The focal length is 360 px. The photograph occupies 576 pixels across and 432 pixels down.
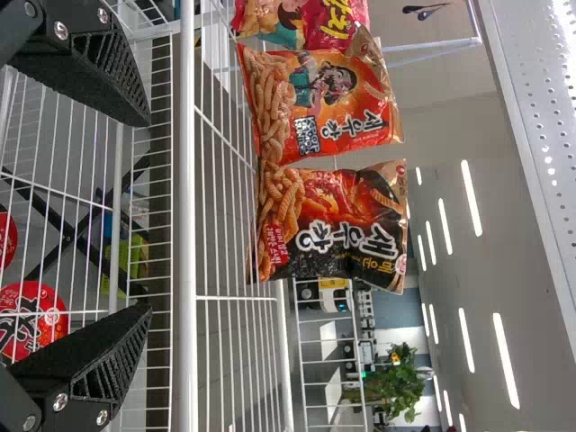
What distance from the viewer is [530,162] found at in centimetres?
47.3

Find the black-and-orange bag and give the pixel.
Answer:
[333,226]
